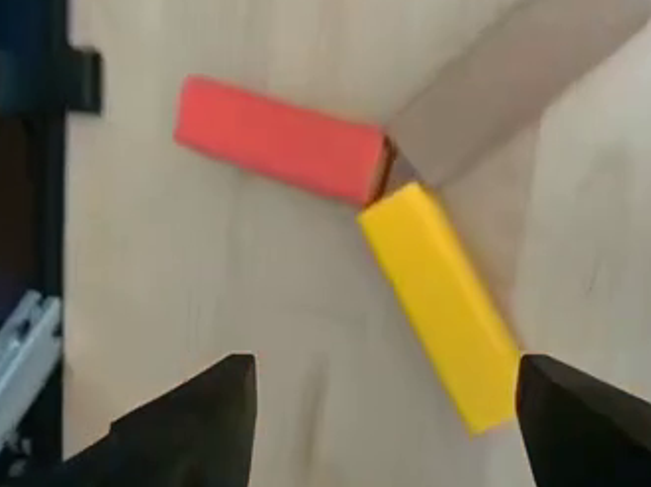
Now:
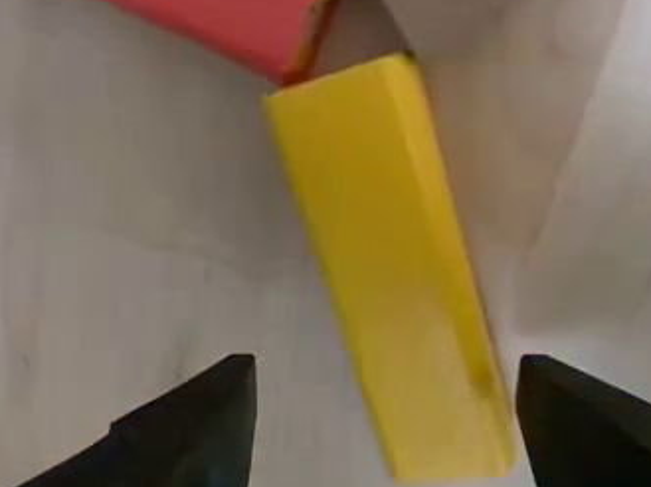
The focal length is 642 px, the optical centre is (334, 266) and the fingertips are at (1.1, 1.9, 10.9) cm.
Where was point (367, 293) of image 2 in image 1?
[432, 320]
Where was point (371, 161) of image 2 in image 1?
[413, 241]
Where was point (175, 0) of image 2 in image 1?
[306, 173]
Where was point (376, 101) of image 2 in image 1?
[409, 209]
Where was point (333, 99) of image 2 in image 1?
[388, 212]
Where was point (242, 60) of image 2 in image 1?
[340, 198]
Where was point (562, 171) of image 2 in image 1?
[523, 241]
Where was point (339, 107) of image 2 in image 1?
[393, 216]
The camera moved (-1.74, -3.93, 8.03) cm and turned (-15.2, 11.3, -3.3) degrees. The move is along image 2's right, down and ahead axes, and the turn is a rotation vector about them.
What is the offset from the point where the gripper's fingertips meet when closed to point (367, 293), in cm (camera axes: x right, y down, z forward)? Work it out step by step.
Same point in image 1: (432, 320)
Lens distortion: small
Corrected for the turn = (432, 320) rotated by (15.2, -11.3, 3.3) degrees = (306, 150)
Parallax in y = 150 - 293 = -143 px
Pixels from centre = 150 - 266 = -116 px
Depth = (focal length * move down - pixels from centre * move ahead) / parallax = (642 * (-3.93) - (-116) * 8.03) / (-143) = (-2523.06 - (-931.48)) / (-143) = -1591.58 / (-143) = 11.1 cm
Right of the camera = (x - centre x) * depth / focal length = (367 - 334) * 11.1 / 642 = 0.6 cm
Down from the camera = (y - centre y) * depth / focal length = (293 - 266) * 11.1 / 642 = 0.5 cm
From the fingertips = (right, down, depth) - fingertips = (0.6, 0.5, 11.1) - (1.1, 1.9, 10.9) = (-0.5, -1.4, 0.2) cm
Would the fingertips close on that exact spot? maybe
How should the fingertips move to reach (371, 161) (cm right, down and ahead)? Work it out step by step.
Same point in image 1: (413, 241)
Lens distortion: small
Corrected for the turn = (413, 241) rotated by (15.2, -11.3, 3.3) degrees = (292, 66)
Parallax in y = 66 - 161 = -95 px
Pixels from centre = 66 - 266 = -200 px
Depth = (focal length * move down - pixels from centre * move ahead) / parallax = (642 * (-3.93) - (-200) * 8.03) / (-95) = (-2523.06 - (-1606)) / (-95) = -917.06 / (-95) = 9.7 cm
Right of the camera = (x - centre x) * depth / focal length = (371 - 334) * 9.7 / 642 = 0.6 cm
Down from the camera = (y - centre y) * depth / focal length = (161 - 266) * 9.7 / 642 = -1.6 cm
From the fingertips = (right, down, depth) - fingertips = (0.6, -1.6, 9.7) - (1.1, 1.9, 10.9) = (-0.5, -3.5, -1.2) cm
Would the fingertips close on that exact spot? no
